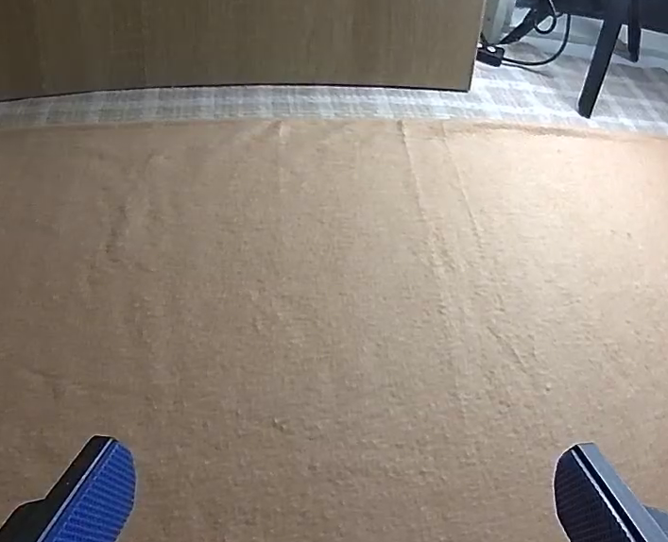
At what distance from the camera does the spot at pixel <41, 27> appear? Answer in a sentence.
The distance from the camera to the spot at pixel <41, 27> is 0.412 m.
In the actual world, the spot at pixel <167, 350> is how far from the spot at pixel <329, 104>? Answer in a sentence.
The estimated distance from the spot at pixel <329, 104> to the spot at pixel <167, 350> is 0.257 m.
Camera-wise, the spot at pixel <257, 480> or the spot at pixel <145, 261>, which is closer? Answer in a sentence.
From the camera's viewpoint, the closer of the spot at pixel <257, 480> and the spot at pixel <145, 261> is the spot at pixel <257, 480>.
the depth at the spot at pixel <329, 104>? Answer in a sentence.
Seen from the camera, the spot at pixel <329, 104> lies at a depth of 0.466 m.
